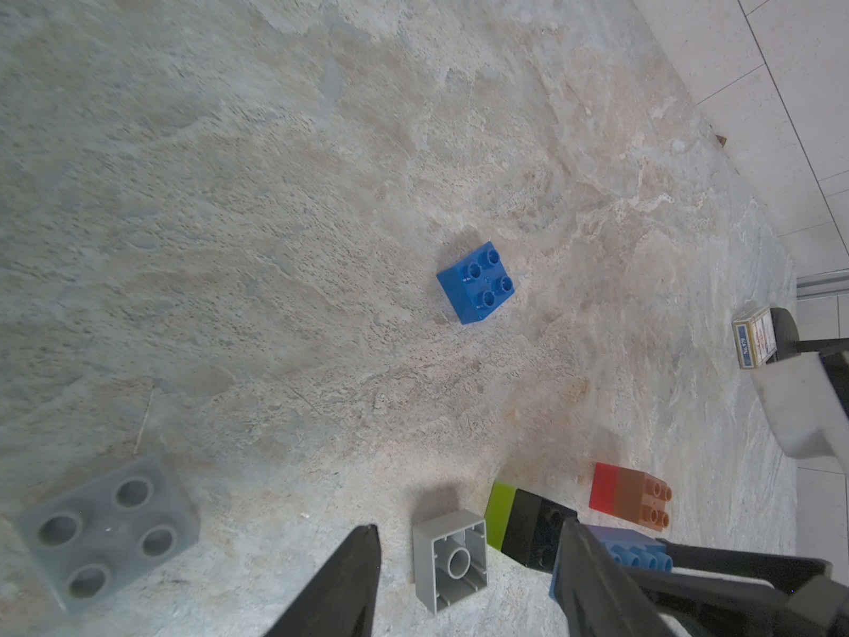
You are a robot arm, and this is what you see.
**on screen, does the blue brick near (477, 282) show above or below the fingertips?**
above

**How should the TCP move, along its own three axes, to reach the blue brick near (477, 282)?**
0.1 in to the right, then 1.0 in up, then 4.7 in forward

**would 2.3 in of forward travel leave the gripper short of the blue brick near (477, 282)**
yes

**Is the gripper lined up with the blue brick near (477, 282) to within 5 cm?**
yes

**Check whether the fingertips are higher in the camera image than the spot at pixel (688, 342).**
no

